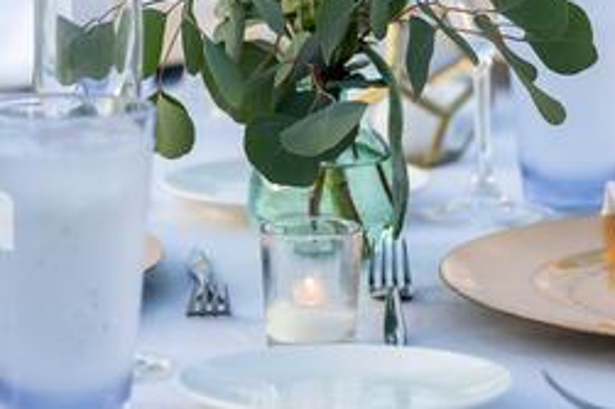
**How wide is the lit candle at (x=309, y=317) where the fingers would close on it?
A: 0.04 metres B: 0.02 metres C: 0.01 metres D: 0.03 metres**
A: 0.04 metres

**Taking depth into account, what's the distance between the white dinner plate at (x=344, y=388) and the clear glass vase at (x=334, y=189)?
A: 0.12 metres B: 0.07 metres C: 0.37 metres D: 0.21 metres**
D: 0.21 metres

